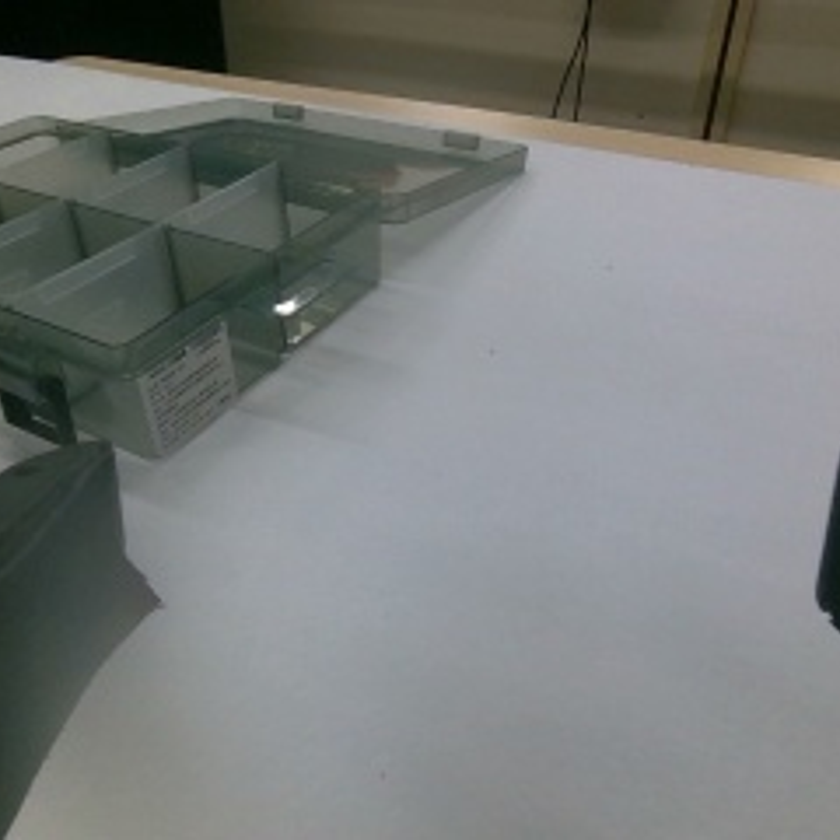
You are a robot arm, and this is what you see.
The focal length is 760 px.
Before I do anything, I need to know how wide the white label @ 187,390 is. [cm] Format: JSON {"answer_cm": 3.2}
Depth of the white label @ 187,390 from the viewer? [cm] Format: JSON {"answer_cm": 21.9}
